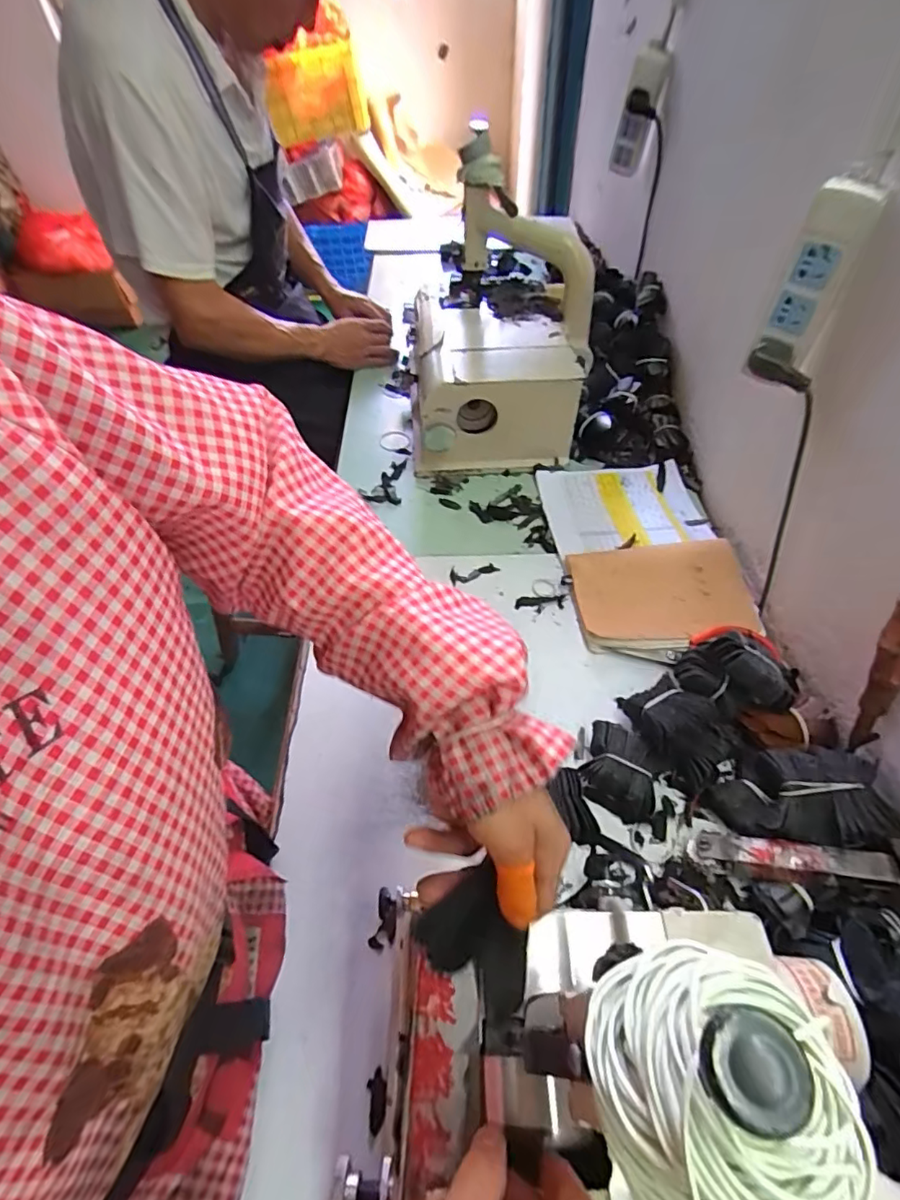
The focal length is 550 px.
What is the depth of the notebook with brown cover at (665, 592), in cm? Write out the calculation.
Opposite edges: (575, 613), (750, 589)
Physical size: about 21.3 cm
Apparent size = sqrt((750 - 575)^2 + (613 - 589)^2) = 177 px
Distance = focal length * physical size / apparent size = 550 * 21.3 / 177 = 66.2 cm
